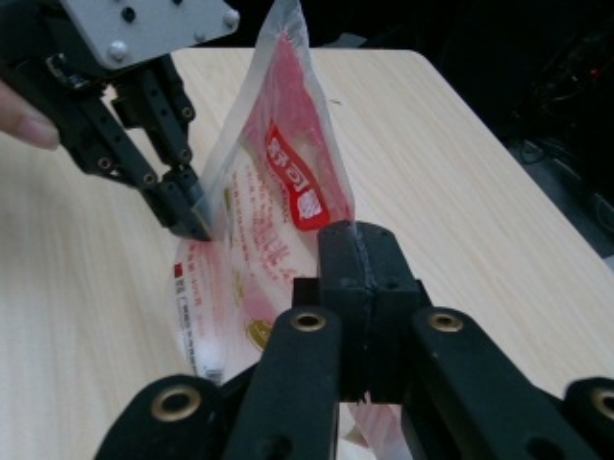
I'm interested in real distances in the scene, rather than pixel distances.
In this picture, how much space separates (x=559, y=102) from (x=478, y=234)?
1.64m

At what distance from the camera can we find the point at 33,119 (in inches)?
7.23

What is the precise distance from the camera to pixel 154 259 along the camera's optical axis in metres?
0.32

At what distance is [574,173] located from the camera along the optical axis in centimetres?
172.4

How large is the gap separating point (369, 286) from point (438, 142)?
48.2 cm

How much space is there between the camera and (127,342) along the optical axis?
0.928 feet

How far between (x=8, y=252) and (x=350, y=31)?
1.47 metres

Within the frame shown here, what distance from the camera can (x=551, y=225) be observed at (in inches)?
19.31

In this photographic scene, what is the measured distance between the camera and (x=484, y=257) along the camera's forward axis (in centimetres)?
42.5

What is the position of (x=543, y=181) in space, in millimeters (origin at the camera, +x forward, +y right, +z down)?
(1647, 952, -197)

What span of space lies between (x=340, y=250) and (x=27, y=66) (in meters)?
0.16

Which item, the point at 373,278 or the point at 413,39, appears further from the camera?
the point at 413,39

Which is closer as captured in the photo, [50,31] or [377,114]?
[50,31]

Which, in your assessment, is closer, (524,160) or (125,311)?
(125,311)

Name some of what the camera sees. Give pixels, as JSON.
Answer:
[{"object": "bag", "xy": [269, 192]}]

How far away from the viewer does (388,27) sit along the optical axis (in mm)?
1438

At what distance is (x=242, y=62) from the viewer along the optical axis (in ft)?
1.66

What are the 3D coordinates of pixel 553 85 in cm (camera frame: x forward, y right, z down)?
(167.5, 101.0, -59.4)
